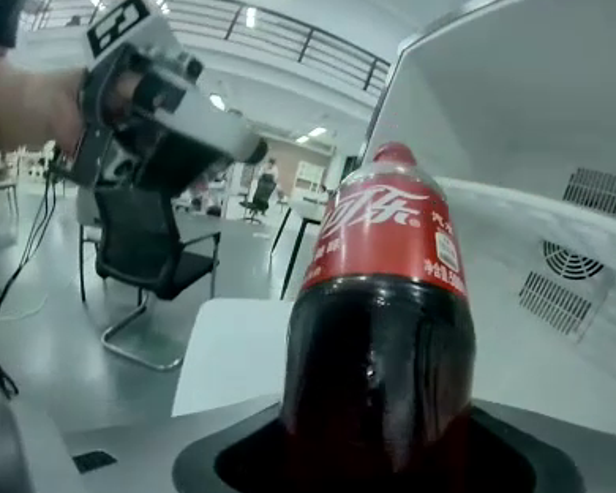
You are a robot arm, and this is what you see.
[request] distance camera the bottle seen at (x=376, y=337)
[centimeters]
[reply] 6.6 cm.
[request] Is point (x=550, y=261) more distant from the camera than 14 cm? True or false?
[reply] True.
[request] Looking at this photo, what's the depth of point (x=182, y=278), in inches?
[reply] 50.0 in.
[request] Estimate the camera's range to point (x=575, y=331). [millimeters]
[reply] 146 mm.
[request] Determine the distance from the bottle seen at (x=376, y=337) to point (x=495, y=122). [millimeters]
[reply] 355 mm.
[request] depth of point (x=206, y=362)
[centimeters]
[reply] 34.4 cm.
